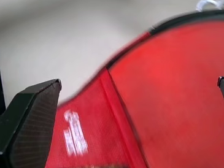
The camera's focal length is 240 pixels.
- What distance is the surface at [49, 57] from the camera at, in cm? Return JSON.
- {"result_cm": 27.8}
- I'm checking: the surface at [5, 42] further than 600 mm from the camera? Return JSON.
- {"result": false}
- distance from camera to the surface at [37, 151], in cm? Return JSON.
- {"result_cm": 7.7}
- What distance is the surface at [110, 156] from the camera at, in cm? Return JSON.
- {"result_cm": 17.6}
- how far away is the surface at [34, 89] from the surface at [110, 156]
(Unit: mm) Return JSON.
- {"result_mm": 106}
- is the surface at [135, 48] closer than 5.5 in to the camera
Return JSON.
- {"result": false}
